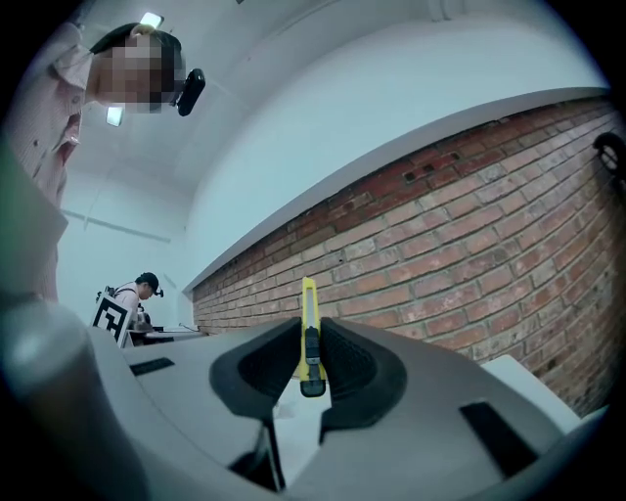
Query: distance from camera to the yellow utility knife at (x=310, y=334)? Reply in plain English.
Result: It's 102 millimetres away.
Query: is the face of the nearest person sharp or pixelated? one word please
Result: pixelated
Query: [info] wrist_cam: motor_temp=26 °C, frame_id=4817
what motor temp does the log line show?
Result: the log shows a motor temp of 26 °c.
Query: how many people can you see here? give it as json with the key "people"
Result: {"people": 2}
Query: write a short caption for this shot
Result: gripper holding a cutter by a brick wall
